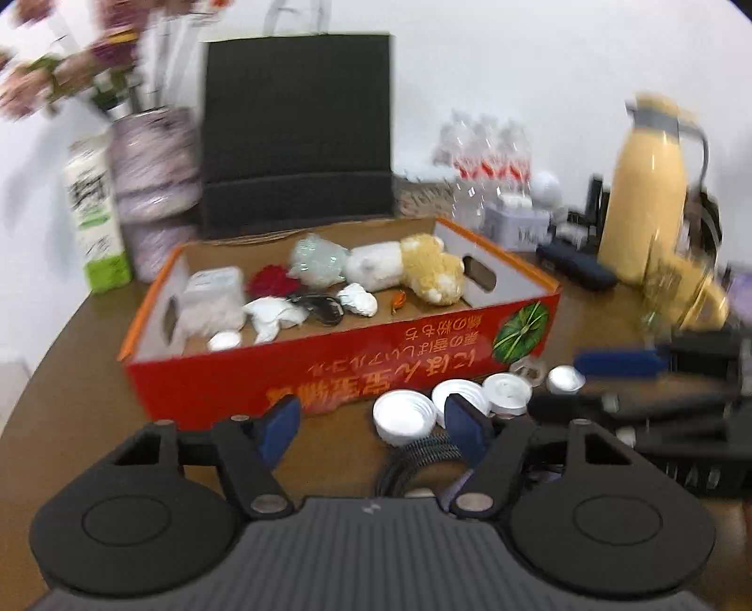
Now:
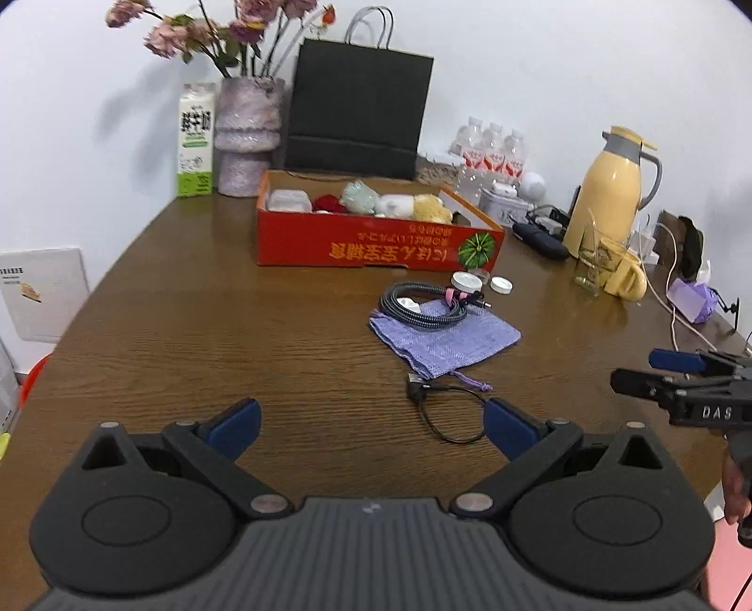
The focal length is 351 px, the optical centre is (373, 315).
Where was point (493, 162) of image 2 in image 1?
[493, 166]
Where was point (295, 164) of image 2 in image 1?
[224, 222]
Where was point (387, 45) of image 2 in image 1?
[325, 28]
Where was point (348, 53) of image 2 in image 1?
[270, 50]
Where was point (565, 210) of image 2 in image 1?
[581, 207]
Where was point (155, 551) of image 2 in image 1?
on the gripper
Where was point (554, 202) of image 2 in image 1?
[568, 200]
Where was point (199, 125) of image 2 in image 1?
[93, 195]
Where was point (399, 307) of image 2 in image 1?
hidden
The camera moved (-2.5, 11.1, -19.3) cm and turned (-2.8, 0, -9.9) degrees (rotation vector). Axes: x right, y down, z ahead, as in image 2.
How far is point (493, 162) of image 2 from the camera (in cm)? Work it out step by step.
In image 1: (493, 166)
Lens distortion: too large to triangulate
Depth ≈ 74.2 cm
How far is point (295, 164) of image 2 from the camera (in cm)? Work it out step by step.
In image 1: (224, 222)
Lens distortion: too large to triangulate
Depth ≈ 61.6 cm
